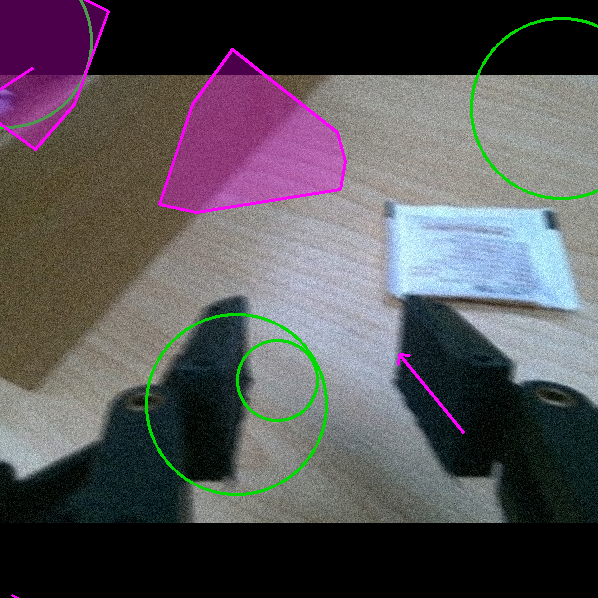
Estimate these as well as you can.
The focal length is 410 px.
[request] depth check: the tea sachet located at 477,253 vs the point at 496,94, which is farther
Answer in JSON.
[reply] {"value": "point at 496,94"}
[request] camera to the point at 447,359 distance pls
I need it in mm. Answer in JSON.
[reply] {"value_mm": 75}
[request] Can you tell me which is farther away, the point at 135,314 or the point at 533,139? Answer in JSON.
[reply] {"value": "point at 533,139"}
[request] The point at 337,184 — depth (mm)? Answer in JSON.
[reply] {"value_mm": 194}
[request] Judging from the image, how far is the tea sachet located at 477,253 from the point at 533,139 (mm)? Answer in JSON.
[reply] {"value_mm": 85}
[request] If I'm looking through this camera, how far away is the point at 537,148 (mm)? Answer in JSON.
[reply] {"value_mm": 196}
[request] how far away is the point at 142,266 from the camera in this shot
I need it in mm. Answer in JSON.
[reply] {"value_mm": 172}
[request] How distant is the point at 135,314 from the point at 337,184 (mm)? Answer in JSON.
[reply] {"value_mm": 109}
